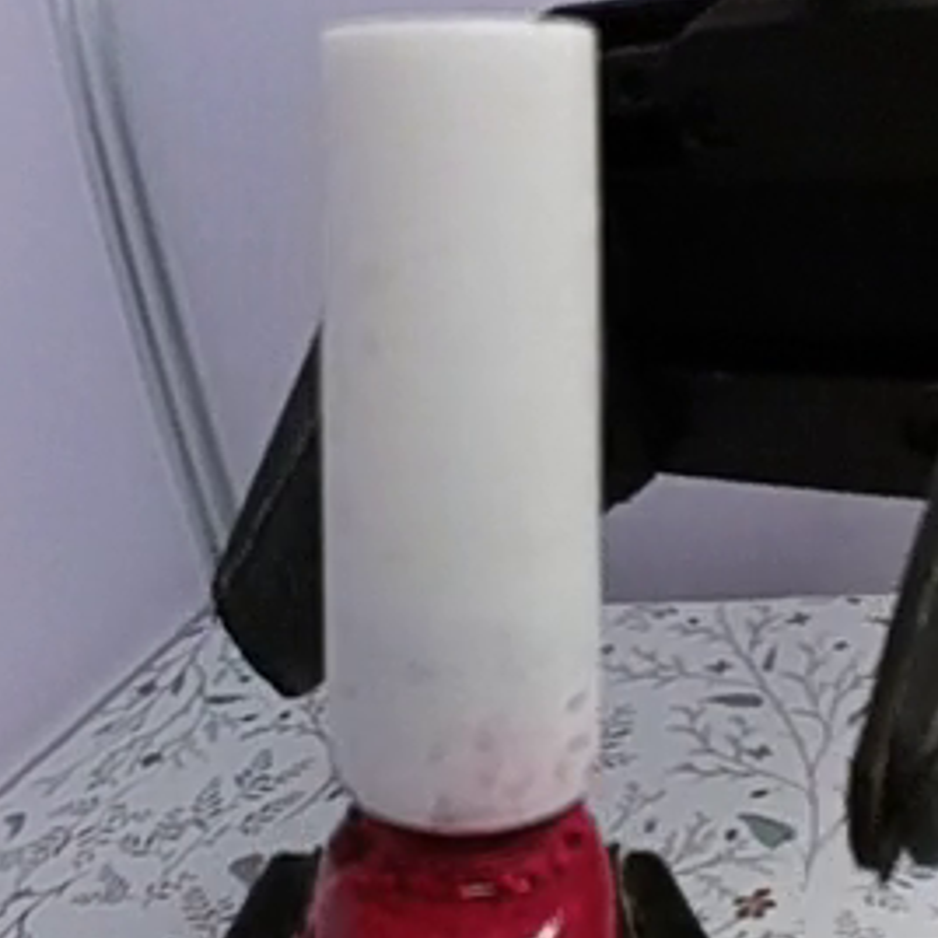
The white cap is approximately 14 mm in width.
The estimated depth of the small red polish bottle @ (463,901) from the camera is 61 mm.
